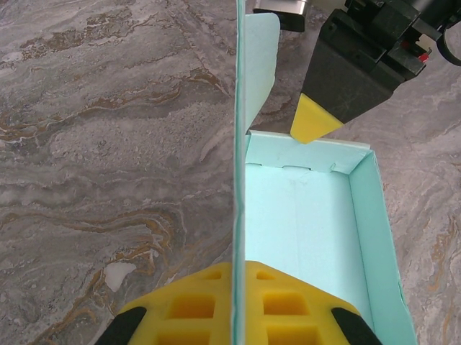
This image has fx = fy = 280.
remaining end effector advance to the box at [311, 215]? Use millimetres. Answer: 128 mm
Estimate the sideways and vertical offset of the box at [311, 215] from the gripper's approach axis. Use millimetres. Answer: 61 mm right, then 61 mm down
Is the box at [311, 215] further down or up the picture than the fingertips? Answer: Up
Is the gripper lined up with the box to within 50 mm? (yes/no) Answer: No
